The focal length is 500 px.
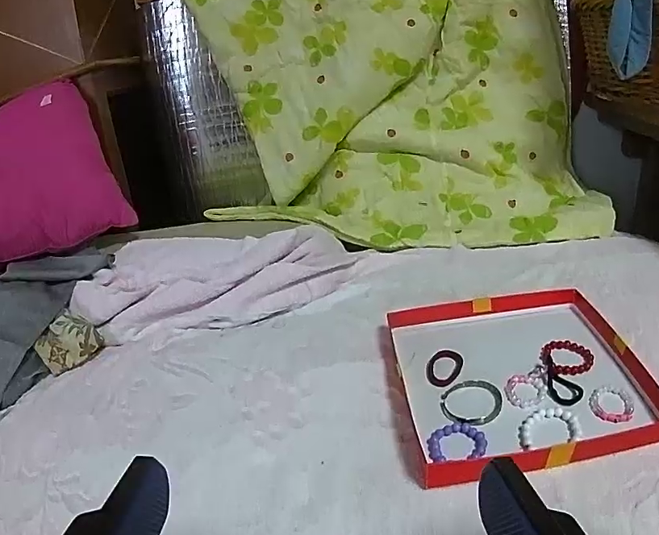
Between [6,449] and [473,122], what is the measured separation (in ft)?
3.443

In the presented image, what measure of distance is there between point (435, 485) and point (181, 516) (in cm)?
23.3

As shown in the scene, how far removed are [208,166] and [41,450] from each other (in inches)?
33.31

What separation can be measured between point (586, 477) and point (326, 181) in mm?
850

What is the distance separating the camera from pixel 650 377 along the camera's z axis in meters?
0.434

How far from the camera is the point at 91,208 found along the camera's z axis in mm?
842

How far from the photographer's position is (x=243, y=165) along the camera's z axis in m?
1.169

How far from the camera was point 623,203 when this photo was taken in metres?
1.193

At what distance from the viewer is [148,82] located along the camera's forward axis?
1.119 m

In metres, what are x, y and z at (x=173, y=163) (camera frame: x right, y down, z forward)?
(-0.391, -0.271, 1.192)

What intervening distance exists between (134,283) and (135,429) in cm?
32.1

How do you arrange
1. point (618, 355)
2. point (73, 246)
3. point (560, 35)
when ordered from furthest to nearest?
point (560, 35)
point (73, 246)
point (618, 355)

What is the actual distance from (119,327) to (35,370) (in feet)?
0.517

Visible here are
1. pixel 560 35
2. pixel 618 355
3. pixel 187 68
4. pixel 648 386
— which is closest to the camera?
pixel 648 386

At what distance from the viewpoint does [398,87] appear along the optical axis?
3.461 ft

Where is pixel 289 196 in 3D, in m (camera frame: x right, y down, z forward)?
(-0.089, -0.160, 1.096)

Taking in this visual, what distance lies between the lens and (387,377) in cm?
54.8

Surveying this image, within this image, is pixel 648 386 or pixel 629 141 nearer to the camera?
pixel 648 386

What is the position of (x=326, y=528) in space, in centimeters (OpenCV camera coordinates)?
(-0.2, 21.6, 37.2)

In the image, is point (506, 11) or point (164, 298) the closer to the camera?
point (164, 298)

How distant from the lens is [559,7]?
950mm

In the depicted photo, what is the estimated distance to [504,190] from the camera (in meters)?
0.981

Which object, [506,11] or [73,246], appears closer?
[73,246]
